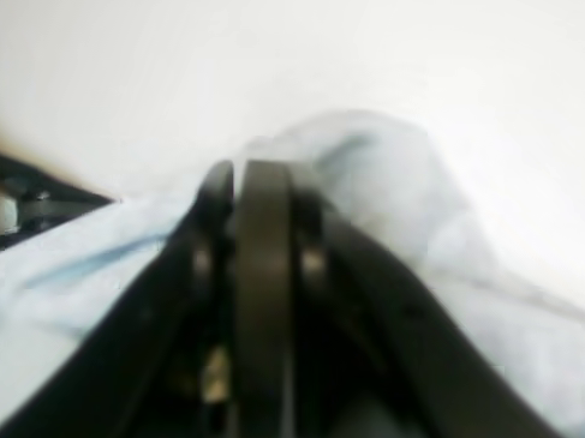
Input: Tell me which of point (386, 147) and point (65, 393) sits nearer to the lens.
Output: Point (65, 393).
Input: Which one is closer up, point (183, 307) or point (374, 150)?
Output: Point (183, 307).
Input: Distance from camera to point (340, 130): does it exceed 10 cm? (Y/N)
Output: Y.
